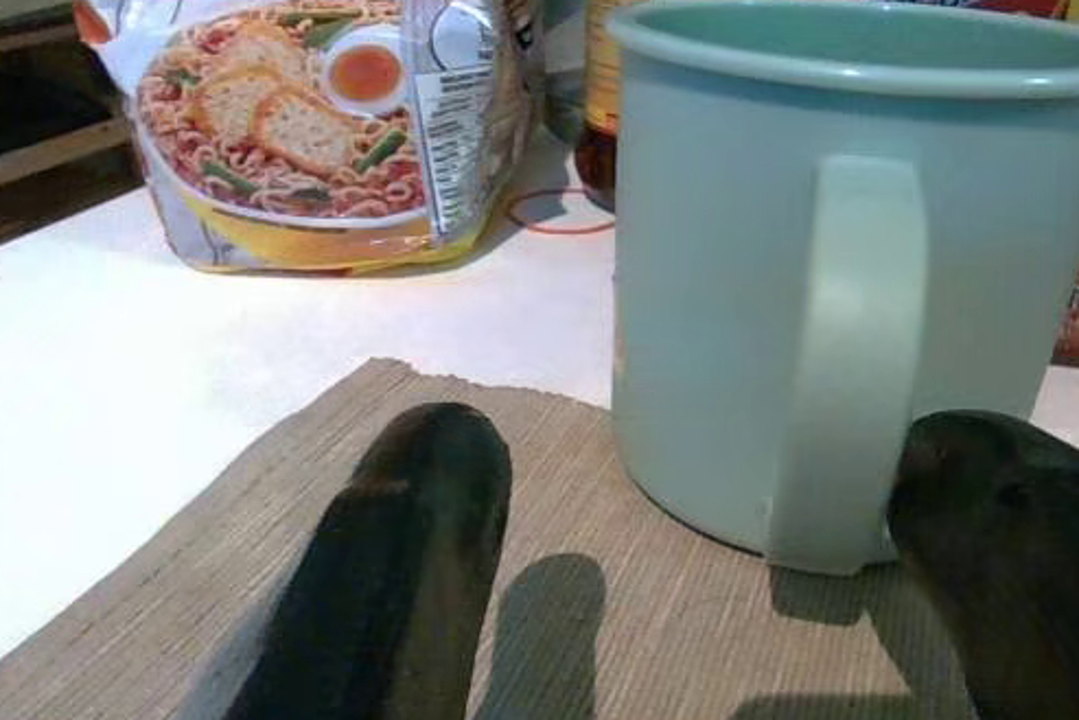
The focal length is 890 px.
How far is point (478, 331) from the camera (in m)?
0.22
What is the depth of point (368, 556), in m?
0.07
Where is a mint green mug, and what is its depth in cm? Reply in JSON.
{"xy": [874, 261], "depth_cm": 9.6}
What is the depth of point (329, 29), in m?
0.22
